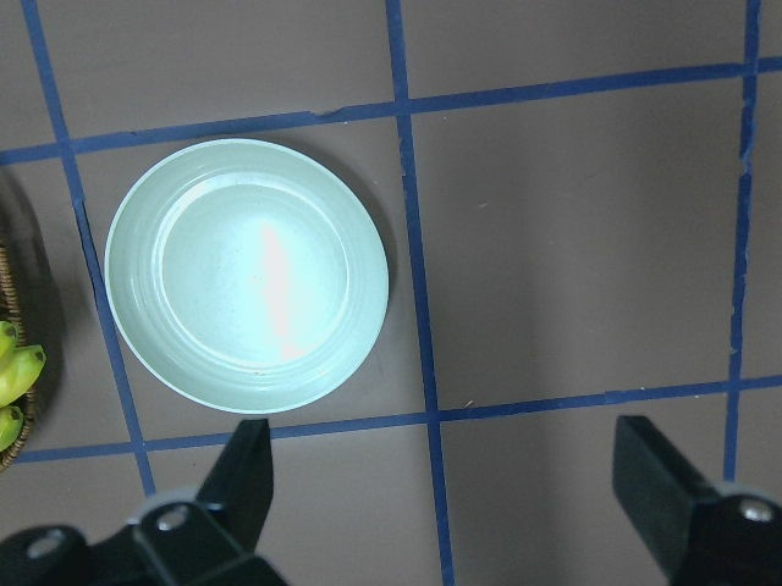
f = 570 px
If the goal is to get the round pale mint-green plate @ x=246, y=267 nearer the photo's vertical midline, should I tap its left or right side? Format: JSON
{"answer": "left"}
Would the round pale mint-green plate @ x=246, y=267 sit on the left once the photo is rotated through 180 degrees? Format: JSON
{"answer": "no"}
